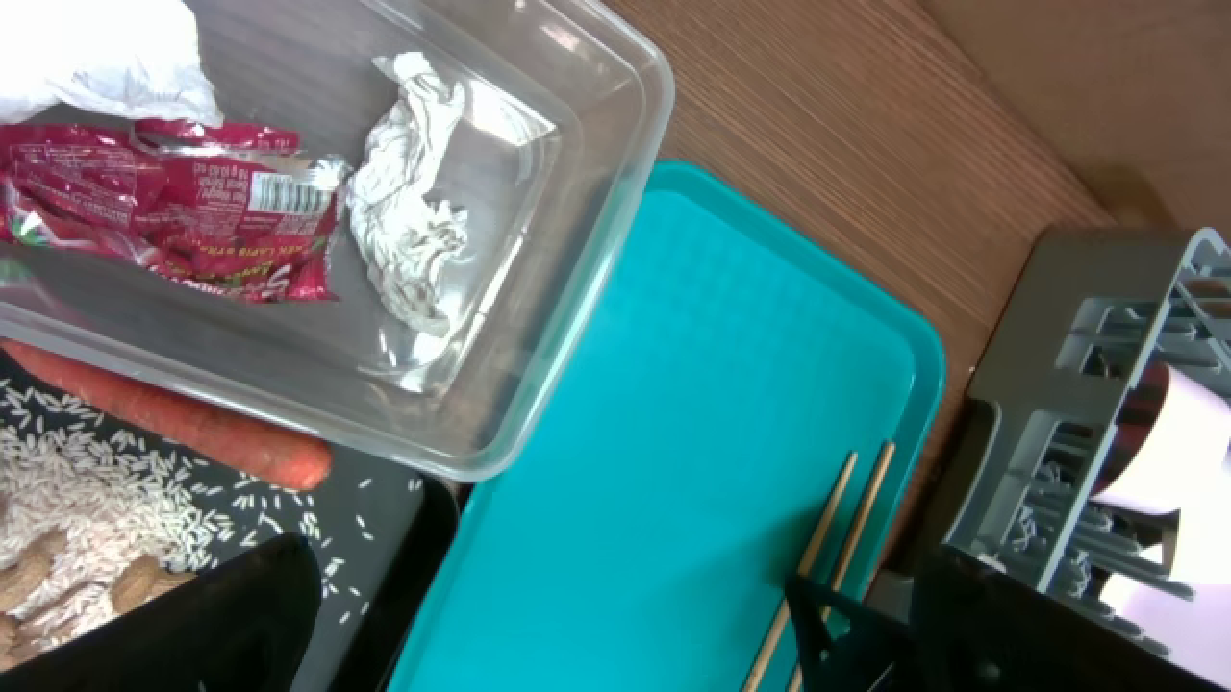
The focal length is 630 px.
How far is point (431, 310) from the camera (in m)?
0.298
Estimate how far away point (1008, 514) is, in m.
0.436
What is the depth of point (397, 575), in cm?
32.3
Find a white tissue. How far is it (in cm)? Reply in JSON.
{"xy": [408, 229], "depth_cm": 28.3}
